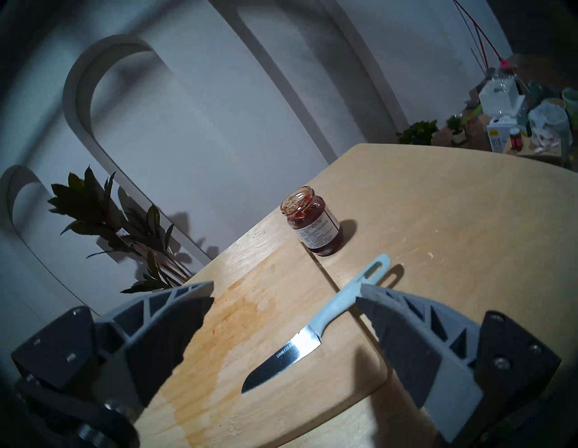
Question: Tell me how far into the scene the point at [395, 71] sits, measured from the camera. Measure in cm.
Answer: 158 cm, roughly.

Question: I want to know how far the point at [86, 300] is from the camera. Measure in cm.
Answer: Roughly 179 cm.

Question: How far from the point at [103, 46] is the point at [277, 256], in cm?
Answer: 204 cm or so.

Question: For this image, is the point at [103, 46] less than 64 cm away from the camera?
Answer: No.

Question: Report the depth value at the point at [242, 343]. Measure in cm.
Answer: Estimated at 25 cm.

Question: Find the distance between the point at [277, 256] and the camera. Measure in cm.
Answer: Depth: 35 cm.

